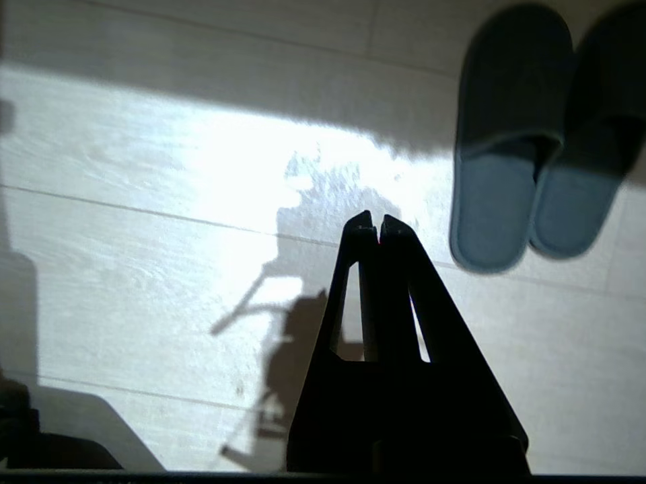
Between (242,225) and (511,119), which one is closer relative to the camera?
(511,119)

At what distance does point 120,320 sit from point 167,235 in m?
0.104

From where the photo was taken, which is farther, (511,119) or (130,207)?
(130,207)

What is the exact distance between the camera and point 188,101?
449 millimetres

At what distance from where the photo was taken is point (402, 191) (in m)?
0.455

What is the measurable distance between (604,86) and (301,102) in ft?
0.959

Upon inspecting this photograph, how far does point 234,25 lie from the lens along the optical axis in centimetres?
44.1

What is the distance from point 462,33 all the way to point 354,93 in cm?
12.8

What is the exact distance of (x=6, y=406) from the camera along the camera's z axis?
435 mm

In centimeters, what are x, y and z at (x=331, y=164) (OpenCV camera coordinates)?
(1.0, -8.1, 45.3)

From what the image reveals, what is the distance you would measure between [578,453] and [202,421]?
428 millimetres

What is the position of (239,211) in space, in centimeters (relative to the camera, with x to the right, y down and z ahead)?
(-8.6, -3.2, 45.9)

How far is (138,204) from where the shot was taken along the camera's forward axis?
459 mm

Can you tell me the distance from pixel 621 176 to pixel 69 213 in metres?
0.575

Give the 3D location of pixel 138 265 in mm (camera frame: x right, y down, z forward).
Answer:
(-193, 25, 465)

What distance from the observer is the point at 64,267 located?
46.6 centimetres

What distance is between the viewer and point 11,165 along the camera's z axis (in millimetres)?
456

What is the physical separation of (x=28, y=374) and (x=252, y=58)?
41.0 cm

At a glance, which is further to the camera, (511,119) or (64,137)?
(64,137)

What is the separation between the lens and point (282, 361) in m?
0.475

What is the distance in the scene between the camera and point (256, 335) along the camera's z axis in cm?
47.1
